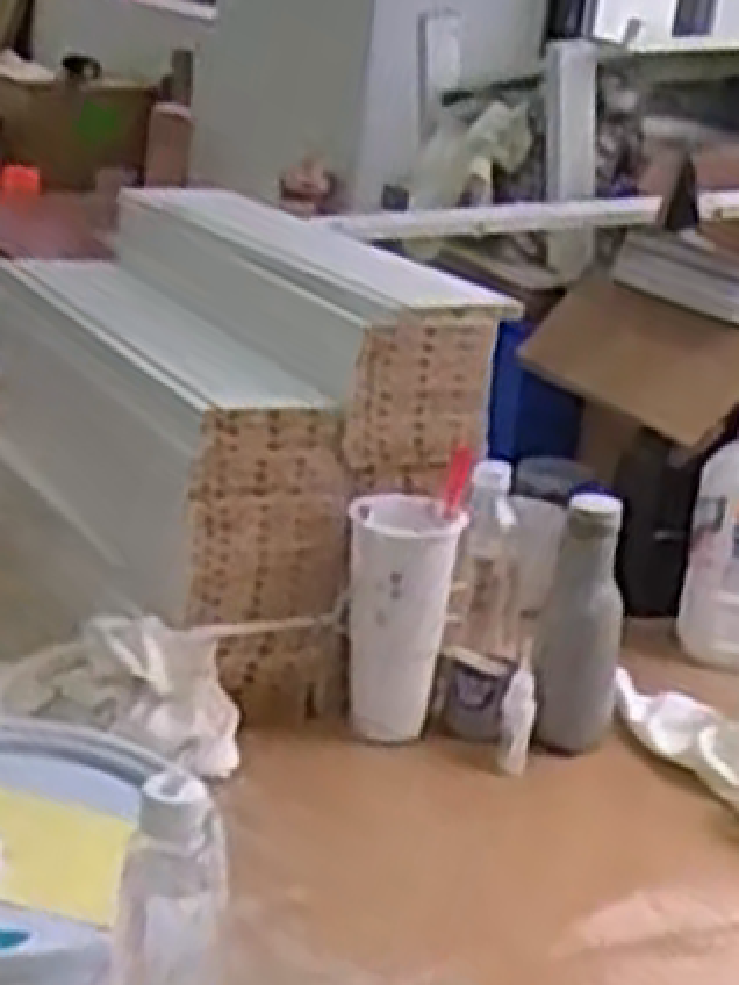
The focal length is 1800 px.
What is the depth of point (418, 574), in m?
1.353
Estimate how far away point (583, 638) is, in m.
1.359
